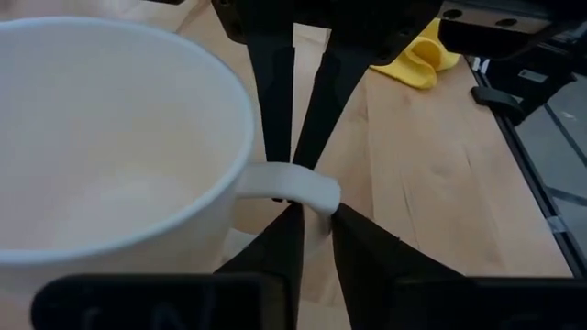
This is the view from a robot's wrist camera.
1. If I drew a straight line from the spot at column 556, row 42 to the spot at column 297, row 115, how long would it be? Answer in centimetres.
52.8
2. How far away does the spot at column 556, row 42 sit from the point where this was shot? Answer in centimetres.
49.3
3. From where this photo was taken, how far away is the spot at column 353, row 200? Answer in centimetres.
20.1
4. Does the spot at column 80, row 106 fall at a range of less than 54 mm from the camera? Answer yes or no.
no
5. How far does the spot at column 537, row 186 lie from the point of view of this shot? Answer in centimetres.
26.3
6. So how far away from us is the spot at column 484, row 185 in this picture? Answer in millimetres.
246
